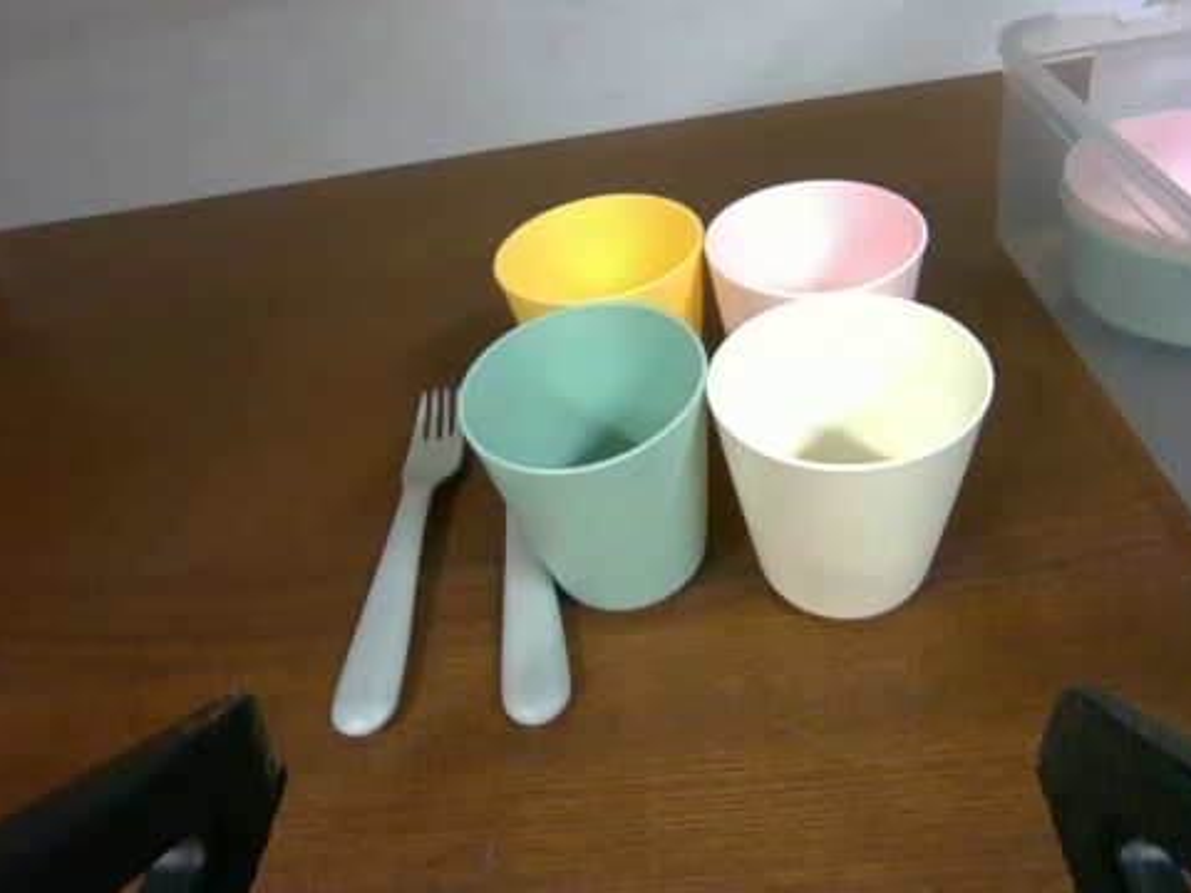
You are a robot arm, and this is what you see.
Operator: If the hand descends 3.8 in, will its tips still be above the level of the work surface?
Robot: Yes.
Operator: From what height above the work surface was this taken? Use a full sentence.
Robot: The lens's height over the work surface is 9.1 in.
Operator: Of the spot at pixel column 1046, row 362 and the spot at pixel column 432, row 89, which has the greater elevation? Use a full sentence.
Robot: The one that's higher is the spot at pixel column 432, row 89.
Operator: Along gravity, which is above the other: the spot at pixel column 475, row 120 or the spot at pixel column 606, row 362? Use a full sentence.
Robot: The one that's higher is the spot at pixel column 606, row 362.
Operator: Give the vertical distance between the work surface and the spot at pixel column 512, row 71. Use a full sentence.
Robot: The spot at pixel column 512, row 71 is 2.0 in above the work surface.
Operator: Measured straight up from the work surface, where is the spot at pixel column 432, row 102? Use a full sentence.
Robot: Relative to the work surface, the height of the spot at pixel column 432, row 102 is 1.6 in.
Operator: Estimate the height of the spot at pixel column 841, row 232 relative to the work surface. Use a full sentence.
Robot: Measured up from the work surface, the spot at pixel column 841, row 232 is at 2.6 in.
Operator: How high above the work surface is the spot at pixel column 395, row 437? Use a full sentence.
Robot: The spot at pixel column 395, row 437 is 0.0 in above the work surface.
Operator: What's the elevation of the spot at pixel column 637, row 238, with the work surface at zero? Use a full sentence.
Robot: Relative to the work surface, the height of the spot at pixel column 637, row 238 is 2.7 in.
